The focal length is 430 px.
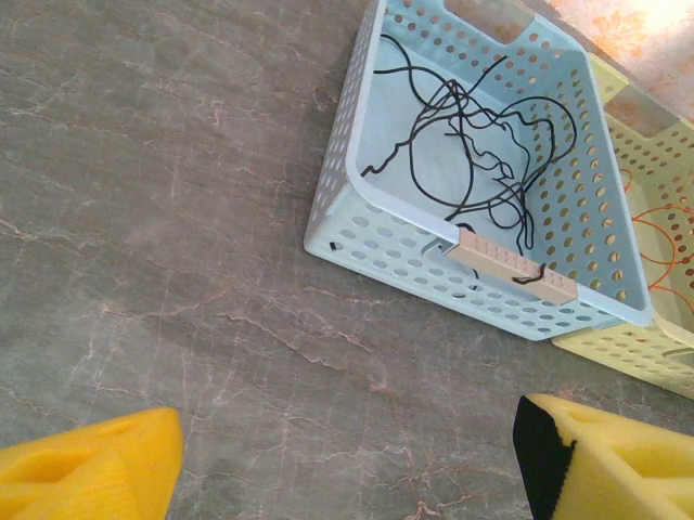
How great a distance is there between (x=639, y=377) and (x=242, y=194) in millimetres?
348

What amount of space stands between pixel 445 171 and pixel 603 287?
14.8cm

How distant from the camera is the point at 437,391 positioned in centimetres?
26.5

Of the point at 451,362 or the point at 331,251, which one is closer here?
the point at 331,251

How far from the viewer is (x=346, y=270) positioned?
27.3 centimetres

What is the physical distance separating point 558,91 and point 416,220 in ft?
1.001

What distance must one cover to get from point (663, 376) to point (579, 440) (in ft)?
1.151

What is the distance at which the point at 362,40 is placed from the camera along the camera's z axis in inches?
11.89

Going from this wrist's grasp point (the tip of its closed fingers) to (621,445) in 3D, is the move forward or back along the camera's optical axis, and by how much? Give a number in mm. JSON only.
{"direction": "back", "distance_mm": 24}

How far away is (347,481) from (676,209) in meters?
0.484

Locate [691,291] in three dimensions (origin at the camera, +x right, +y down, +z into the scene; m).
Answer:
(0.355, 0.031, 0.429)

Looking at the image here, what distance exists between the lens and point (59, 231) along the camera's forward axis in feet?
0.681

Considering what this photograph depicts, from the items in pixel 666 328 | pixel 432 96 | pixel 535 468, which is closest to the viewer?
pixel 535 468

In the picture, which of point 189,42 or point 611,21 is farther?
point 611,21

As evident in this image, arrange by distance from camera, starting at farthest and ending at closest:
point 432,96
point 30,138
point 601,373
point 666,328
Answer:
point 432,96
point 601,373
point 666,328
point 30,138

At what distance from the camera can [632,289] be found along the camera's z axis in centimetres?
26.5

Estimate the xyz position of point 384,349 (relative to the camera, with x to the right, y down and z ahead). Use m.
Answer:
(0.026, 0.054, 0.261)

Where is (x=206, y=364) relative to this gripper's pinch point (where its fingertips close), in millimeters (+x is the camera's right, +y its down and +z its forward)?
(-68, 17, 118)

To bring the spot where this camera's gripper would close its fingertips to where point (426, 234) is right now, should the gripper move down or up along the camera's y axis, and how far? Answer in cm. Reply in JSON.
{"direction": "up", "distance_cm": 4.8}

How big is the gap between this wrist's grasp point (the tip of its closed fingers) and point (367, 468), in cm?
15.2

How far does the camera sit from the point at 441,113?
39.4 centimetres

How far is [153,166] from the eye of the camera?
245 mm

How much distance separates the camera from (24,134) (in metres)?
0.220

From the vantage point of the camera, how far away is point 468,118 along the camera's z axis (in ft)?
1.334

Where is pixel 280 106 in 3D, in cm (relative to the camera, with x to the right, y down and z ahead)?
(-4.5, -11.3, 31.1)

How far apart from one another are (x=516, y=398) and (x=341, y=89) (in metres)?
0.271
